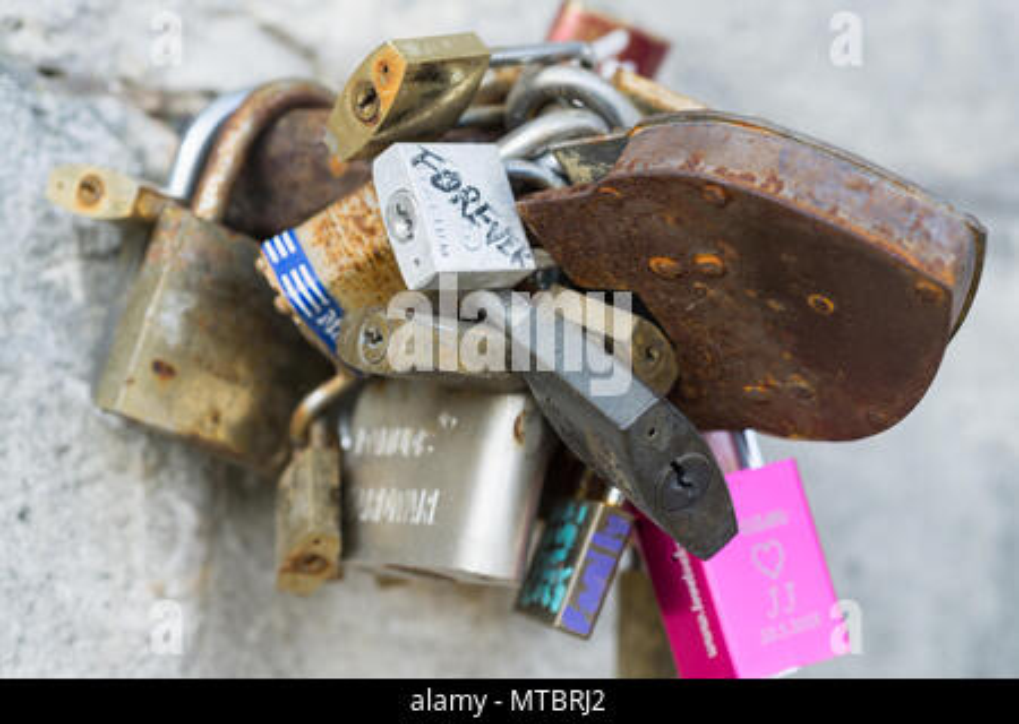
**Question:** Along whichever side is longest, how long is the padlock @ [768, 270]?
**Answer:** 3.2 inches

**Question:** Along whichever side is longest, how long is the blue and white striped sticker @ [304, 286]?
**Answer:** 1.1 inches

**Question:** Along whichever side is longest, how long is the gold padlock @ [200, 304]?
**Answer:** 3.2 inches

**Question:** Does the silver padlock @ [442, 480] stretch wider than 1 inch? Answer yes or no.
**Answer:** yes

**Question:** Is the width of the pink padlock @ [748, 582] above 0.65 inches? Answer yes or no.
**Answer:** yes

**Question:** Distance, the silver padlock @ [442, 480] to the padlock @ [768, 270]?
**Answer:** 3.7 inches

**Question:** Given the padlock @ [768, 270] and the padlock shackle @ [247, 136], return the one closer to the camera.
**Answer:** the padlock

